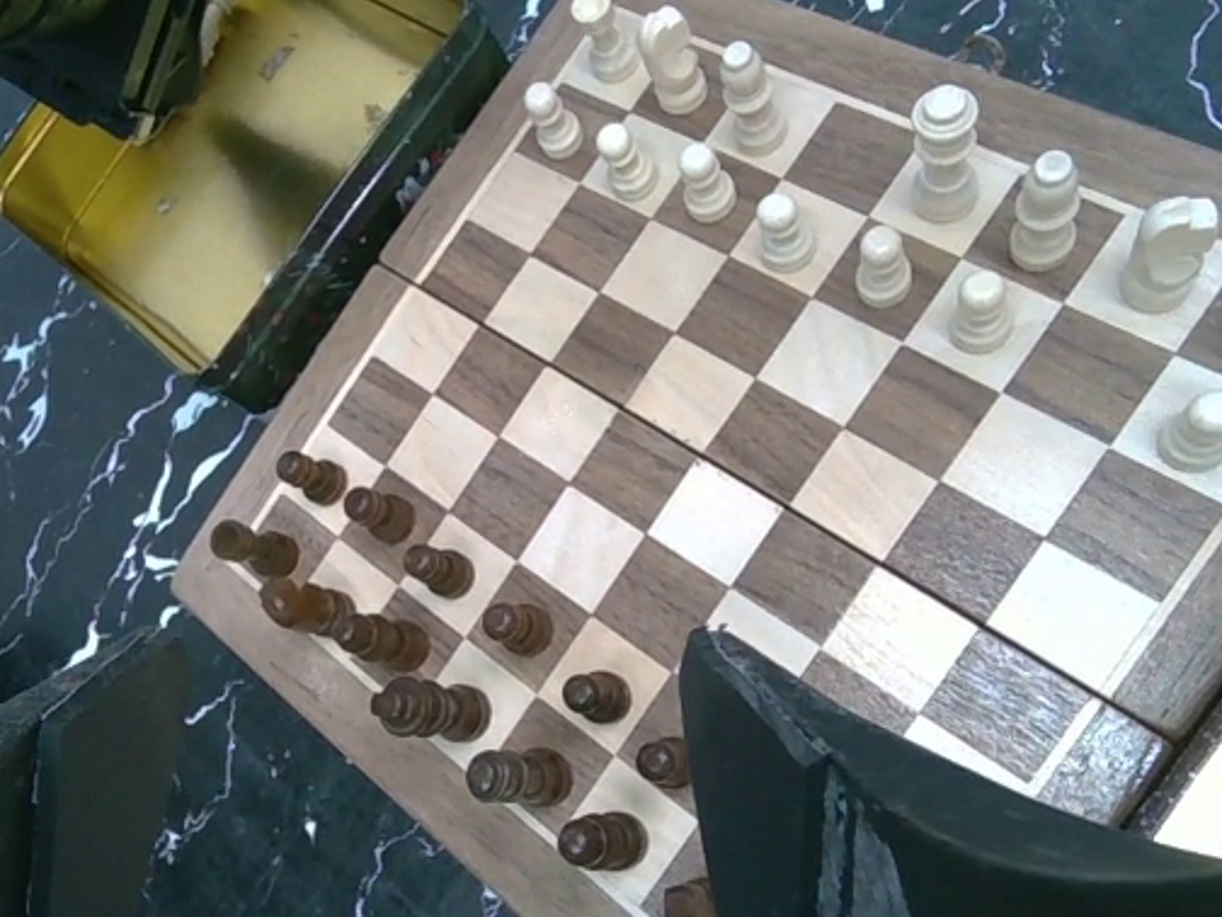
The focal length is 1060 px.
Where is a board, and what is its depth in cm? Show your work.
Pixel: (697, 445)
Endpoints: (502, 890), (1064, 102)
Size in pixels = √((1064 − 502)² + (890 − 102)²) = 968 px
Physical size ≈ 28.3 cm
Distance from the camera = focal length × physical size / size in pixels = 1060 × 28.3 / 968 = 31.0 cm
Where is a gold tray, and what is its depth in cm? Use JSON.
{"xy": [175, 214], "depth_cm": 46.2}
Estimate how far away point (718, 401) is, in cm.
32.1
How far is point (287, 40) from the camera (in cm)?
45.9
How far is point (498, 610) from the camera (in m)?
0.306
